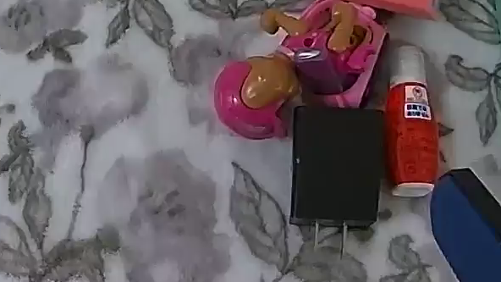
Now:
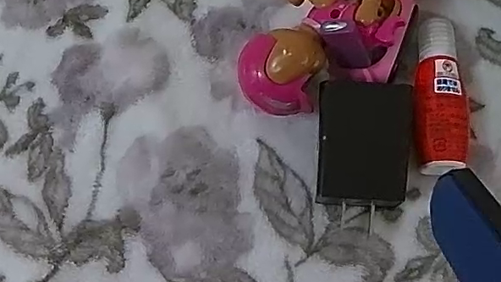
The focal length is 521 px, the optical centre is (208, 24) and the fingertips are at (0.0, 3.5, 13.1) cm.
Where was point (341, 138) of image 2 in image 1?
[314, 161]
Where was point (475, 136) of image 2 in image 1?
[444, 159]
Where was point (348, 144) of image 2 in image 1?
[321, 167]
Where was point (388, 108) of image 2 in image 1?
[361, 132]
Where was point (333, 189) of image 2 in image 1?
[306, 210]
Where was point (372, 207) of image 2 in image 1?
[345, 228]
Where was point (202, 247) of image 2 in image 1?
[180, 266]
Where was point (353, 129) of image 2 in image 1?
[326, 153]
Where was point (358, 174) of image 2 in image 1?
[331, 195]
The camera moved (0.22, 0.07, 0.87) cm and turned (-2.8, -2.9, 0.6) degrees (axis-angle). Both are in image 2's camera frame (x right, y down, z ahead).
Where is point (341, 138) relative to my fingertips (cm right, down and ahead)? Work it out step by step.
In image 1: (314, 161)
Lens distortion: small
With the camera's turn undone = (314, 161) rotated by (2.8, 2.9, -0.6) degrees = (342, 134)
Parallax in y = 134 - 138 = -4 px, too small to triangulate
Depth ~ 21.2 cm
Right of the camera ~ 5.6 cm
Down from the camera ~ 4.8 cm
From the fingertips = (right, down, depth) - fingertips = (5.6, 4.8, 21.2) - (0.0, 3.5, 13.1) = (5.6, 1.3, 8.1) cm
Between the fingers? no
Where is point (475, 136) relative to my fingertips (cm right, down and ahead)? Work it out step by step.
In image 1: (444, 159)
Lens distortion: too large to triangulate
Depth ~ 22.6 cm
Right of the camera ~ 13.0 cm
Down from the camera ~ 5.5 cm
From the fingertips = (right, down, depth) - fingertips = (13.0, 5.5, 22.6) - (0.0, 3.5, 13.1) = (13.0, 2.0, 9.5) cm
Between the fingers? no
